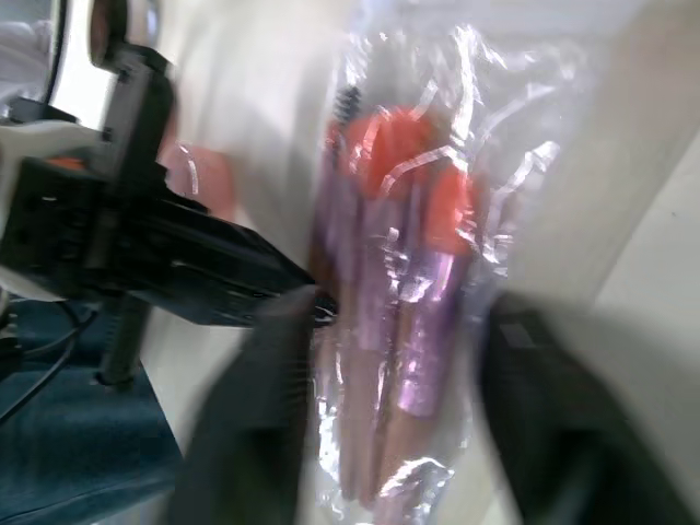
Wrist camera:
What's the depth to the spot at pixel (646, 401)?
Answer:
7.9 centimetres
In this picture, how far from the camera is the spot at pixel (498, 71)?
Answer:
9.6 centimetres
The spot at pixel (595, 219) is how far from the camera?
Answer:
8.5 centimetres
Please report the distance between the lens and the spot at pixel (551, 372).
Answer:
6.8 centimetres
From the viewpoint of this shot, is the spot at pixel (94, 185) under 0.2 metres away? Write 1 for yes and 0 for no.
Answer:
1
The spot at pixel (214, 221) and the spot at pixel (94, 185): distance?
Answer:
3.4 centimetres
